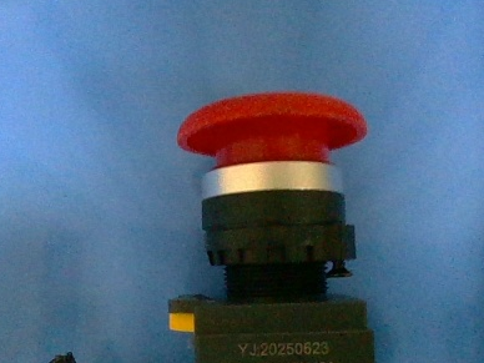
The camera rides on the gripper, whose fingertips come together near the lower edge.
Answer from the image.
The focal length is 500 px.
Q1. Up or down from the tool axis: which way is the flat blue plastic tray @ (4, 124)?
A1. To aim directly at the flat blue plastic tray @ (4, 124), the end effector must shift, in its own frame, up.

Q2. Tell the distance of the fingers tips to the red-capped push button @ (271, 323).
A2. Measured at the fingertips, my distance to the red-capped push button @ (271, 323) is 0.016 m.

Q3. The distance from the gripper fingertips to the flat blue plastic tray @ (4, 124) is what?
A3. From the fingertips, the distance to the flat blue plastic tray @ (4, 124) comes to 0.085 m.

